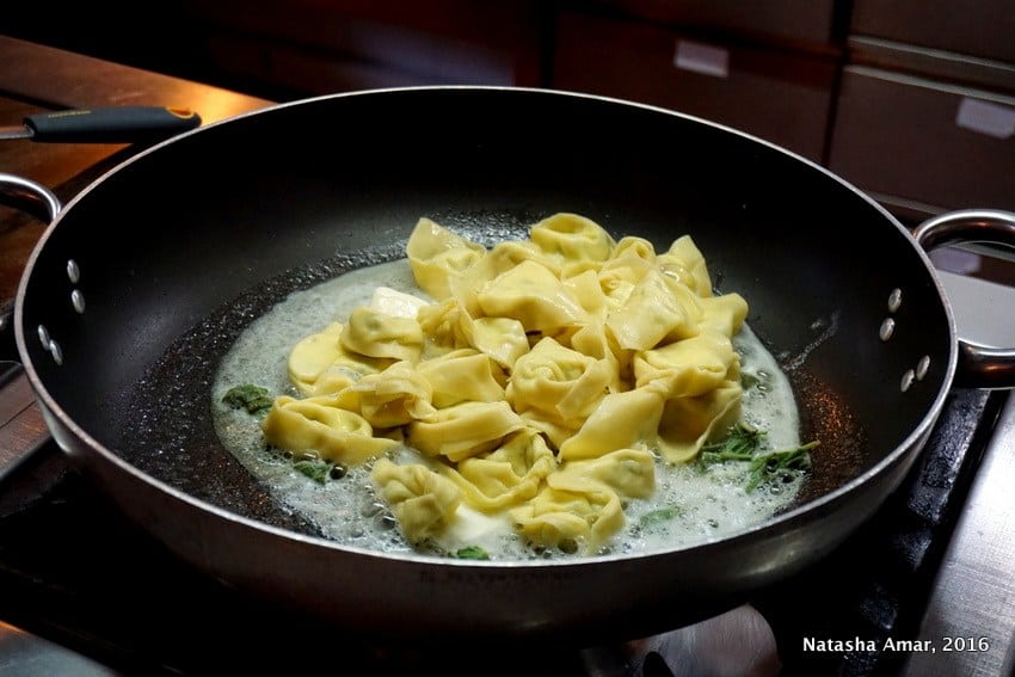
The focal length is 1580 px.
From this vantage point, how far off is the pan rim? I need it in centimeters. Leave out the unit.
50.3
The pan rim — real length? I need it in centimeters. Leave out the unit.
32.1
